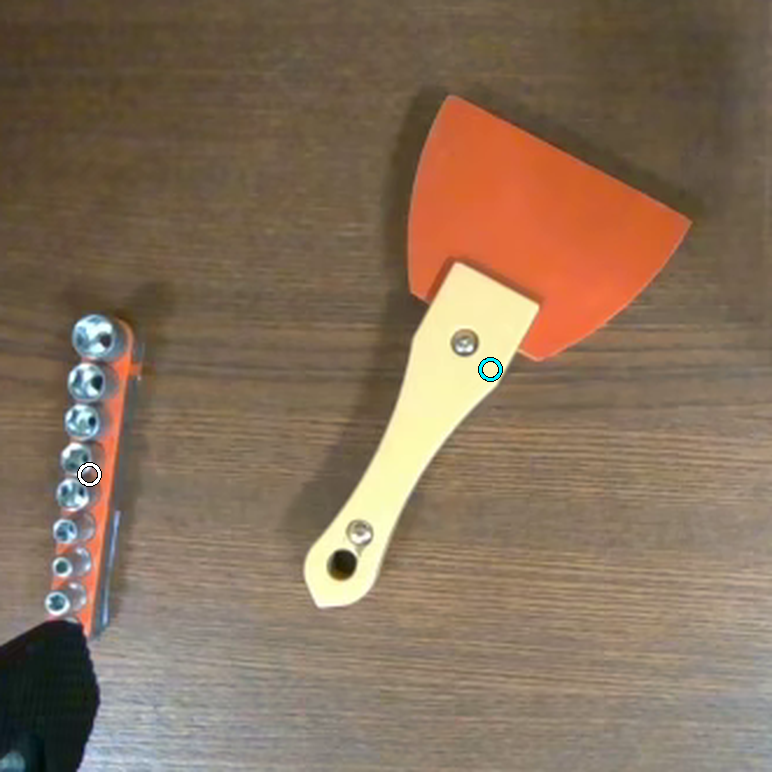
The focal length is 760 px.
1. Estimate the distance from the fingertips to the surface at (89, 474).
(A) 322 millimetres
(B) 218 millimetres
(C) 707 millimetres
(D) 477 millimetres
B
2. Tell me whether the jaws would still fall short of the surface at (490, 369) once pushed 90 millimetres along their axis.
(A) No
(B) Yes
B
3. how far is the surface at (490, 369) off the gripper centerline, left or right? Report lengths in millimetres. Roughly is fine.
right 12 millimetres
